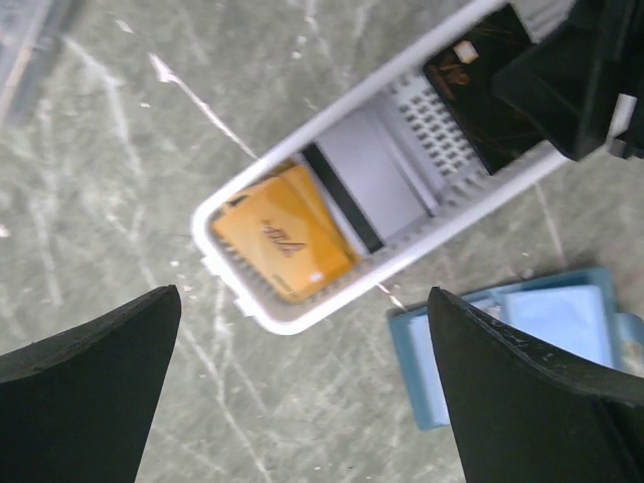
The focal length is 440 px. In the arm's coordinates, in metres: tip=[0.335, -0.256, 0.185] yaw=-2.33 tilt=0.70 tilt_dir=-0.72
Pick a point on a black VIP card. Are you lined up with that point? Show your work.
Black VIP card: at (461, 69)
Going straight down, the gripper lands at: (319, 231)
Gap right in the image ≈ 0.088 m
Gap up in the image ≈ 0.101 m
Image right, in the arm's axes = (cos(yaw), sin(yaw)) = (cos(-2.33), sin(-2.33)) = (-0.688, -0.725)
Image up, in the arm's axes = (-sin(yaw), cos(yaw)) = (0.725, -0.688)
Move = gap right * image right + gap up * image up = 0.088 * (-0.688, -0.725) + 0.101 * (0.725, -0.688) = (0.013, -0.133) m
New position = tip + move = (0.335, -0.256) + (0.013, -0.133) = (0.348, -0.389) m
Length of the move = sqrt(0.013^2 + (-0.133)^2) = 0.134 m
Lined up (within 0.02 m)? 0.134 >= 0.02, so no
